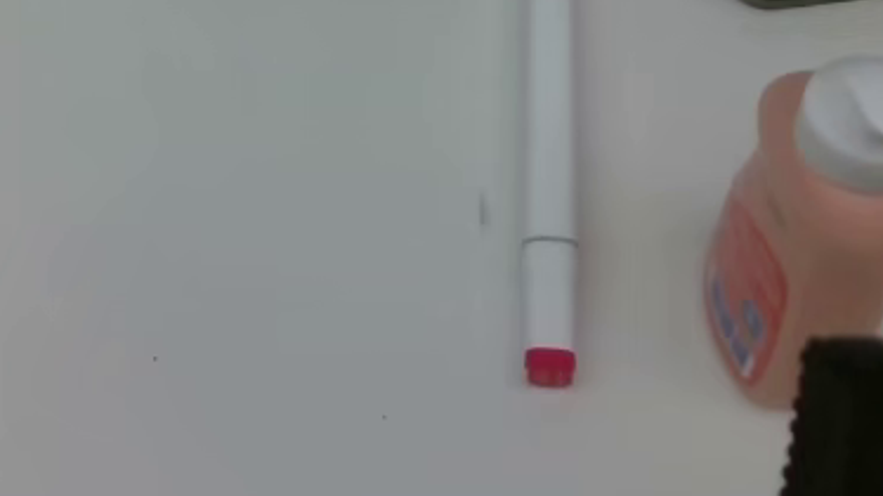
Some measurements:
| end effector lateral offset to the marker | Right: 7 cm. |
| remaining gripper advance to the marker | 26 cm. |
